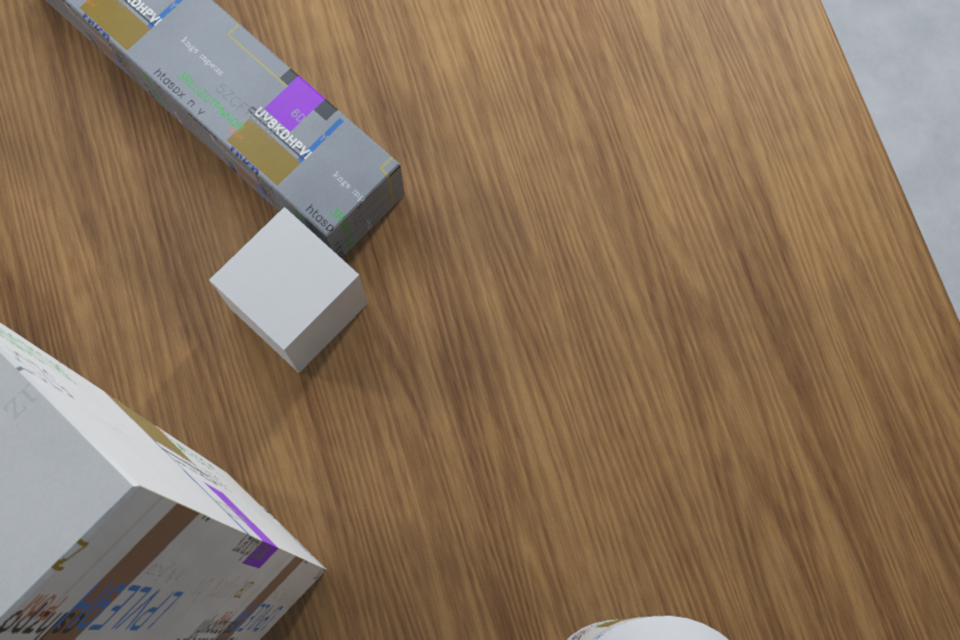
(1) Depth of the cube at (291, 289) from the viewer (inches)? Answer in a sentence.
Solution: The camera is 18.8 inches from the cube at (291, 289).
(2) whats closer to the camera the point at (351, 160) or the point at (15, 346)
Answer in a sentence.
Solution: The point at (15, 346) is closest.
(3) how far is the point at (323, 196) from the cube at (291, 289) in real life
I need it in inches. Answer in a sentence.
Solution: I get 1.8 inches.
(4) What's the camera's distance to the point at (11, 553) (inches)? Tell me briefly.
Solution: Depth: 8.2 inches.
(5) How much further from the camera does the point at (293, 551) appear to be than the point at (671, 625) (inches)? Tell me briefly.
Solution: Around 2.3 inches, I think.
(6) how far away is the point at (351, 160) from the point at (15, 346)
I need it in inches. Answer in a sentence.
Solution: The distance is about 10.8 inches.
